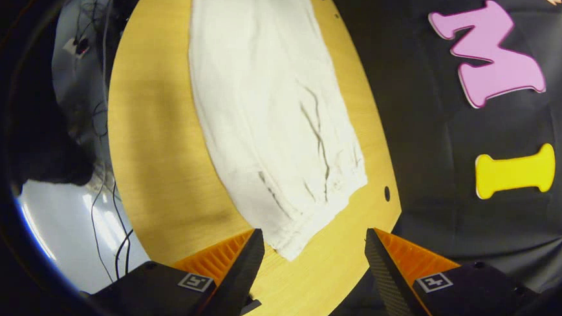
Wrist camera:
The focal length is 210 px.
<question>How far off is pixel (285, 69) from whoever took this picture? A rough figure will do. Answer in a sentence.</question>
<answer>The z-distance from the camera to pixel (285, 69) is 307mm.</answer>
<question>How far off is pixel (338, 26) from whoever took this picture? A rough figure will do. Answer in a sentence.</question>
<answer>The z-distance from the camera to pixel (338, 26) is 618mm.</answer>
<question>How far off is pixel (277, 49) from whoever took this picture? A rough figure will do. Answer in a sentence.</question>
<answer>The z-distance from the camera to pixel (277, 49) is 301mm.</answer>
<question>How far off is pixel (365, 103) from whoever took this picture? A rough figure will do. Answer in a sentence.</question>
<answer>The z-distance from the camera to pixel (365, 103) is 597mm.</answer>
<question>How far off is pixel (295, 100) from whoever took this picture? A rough figure will do. Answer in a sentence.</question>
<answer>The z-distance from the camera to pixel (295, 100) is 312mm.</answer>
<question>How far off is pixel (379, 55) from whoever took this picture? A rough figure will do. Answer in a sentence.</question>
<answer>The z-distance from the camera to pixel (379, 55) is 611mm.</answer>
<question>From the viewpoint of this shot, is pixel (256, 234) under 70mm away?</question>
<answer>no</answer>
<question>If I drew a straight line from pixel (256, 234) to pixel (277, 49), how long would it be? A rough figure will do. Answer in a sentence.</question>
<answer>The real-world distance between pixel (256, 234) and pixel (277, 49) is approximately 310mm.</answer>
